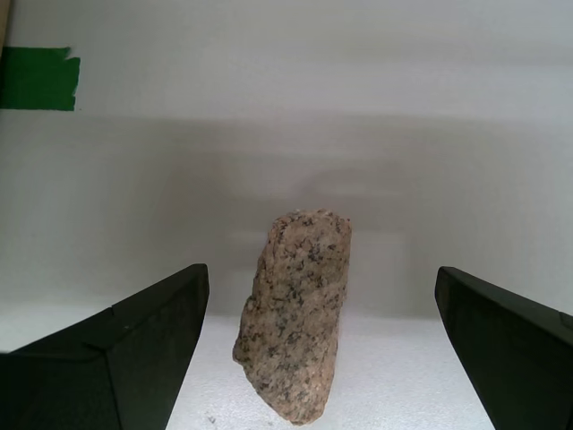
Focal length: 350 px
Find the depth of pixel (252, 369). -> 9.7 cm.
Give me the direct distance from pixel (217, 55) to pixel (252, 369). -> 11.9 cm.
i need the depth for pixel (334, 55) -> 14.0 cm.
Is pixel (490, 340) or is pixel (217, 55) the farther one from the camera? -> Pixel (217, 55).
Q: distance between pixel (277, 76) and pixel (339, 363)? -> 11.4 cm.
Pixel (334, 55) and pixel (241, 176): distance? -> 6.1 cm.
